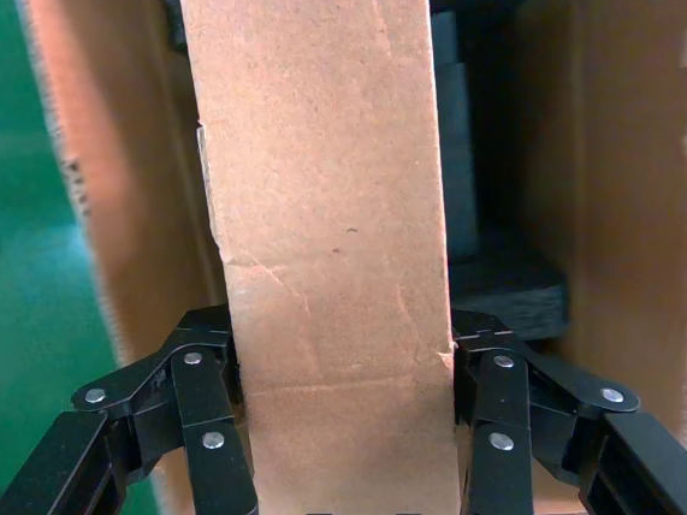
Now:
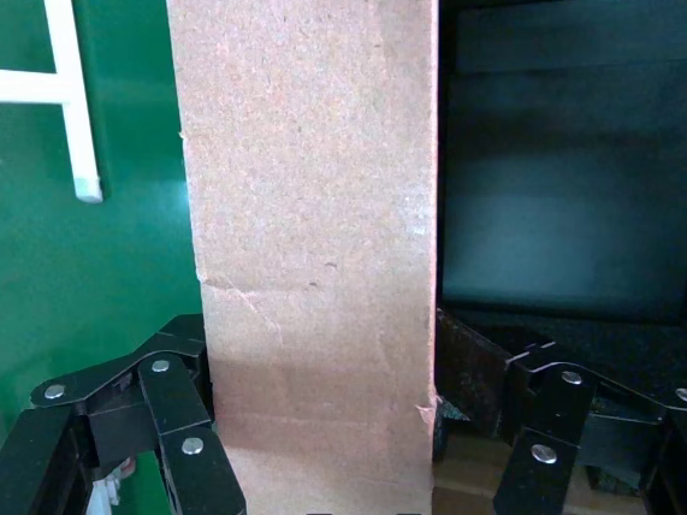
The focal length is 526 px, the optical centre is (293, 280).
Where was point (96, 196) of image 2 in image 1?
out of view
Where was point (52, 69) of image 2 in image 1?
out of view
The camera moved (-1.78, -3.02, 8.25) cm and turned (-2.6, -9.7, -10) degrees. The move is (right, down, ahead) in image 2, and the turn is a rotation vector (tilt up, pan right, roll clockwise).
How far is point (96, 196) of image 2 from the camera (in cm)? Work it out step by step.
Same point in image 1: out of view, so can't triangulate
Depth ≈ 125.9 cm
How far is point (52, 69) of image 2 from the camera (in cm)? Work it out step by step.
Same point in image 1: out of view, so can't triangulate
Depth ≈ 117.3 cm
